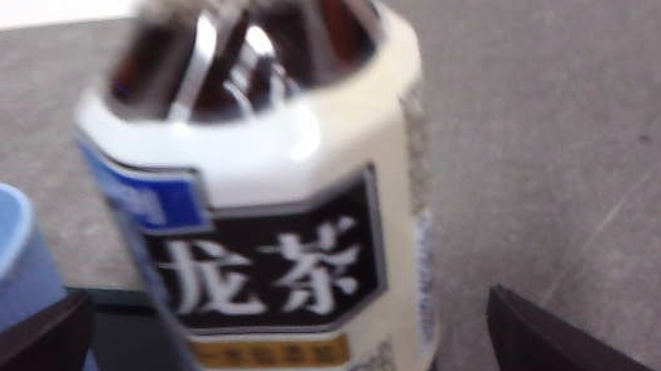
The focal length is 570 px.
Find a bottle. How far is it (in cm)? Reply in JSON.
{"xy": [252, 134], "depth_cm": 8.9}
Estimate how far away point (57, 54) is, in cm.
60.1
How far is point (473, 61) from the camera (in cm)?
42.8
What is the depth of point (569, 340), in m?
0.095
